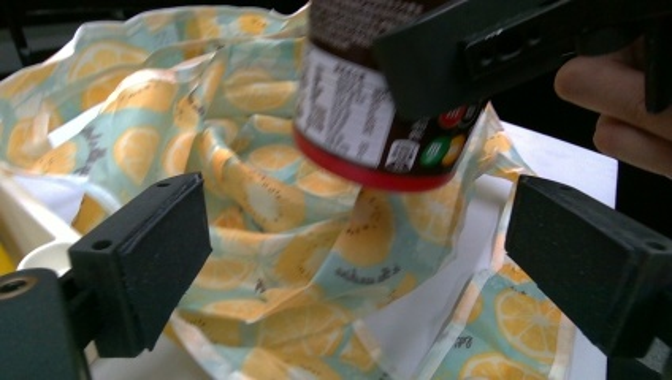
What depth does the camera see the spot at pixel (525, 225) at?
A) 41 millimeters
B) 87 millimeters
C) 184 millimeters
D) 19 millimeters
B) 87 millimeters
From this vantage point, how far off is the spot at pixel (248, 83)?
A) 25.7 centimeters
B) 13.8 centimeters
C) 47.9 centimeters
A) 25.7 centimeters
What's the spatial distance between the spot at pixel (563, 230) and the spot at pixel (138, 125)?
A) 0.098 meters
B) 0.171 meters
B) 0.171 meters
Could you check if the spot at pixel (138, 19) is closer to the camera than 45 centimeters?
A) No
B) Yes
B) Yes
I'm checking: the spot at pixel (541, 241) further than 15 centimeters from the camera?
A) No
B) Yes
A) No
